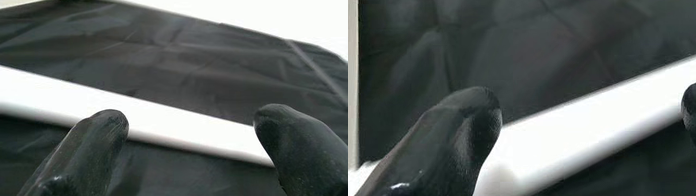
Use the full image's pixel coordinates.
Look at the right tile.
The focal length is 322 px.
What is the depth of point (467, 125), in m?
0.076
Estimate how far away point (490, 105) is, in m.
0.090
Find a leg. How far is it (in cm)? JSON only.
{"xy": [627, 115], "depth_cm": 17.7}
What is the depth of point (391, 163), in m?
0.061
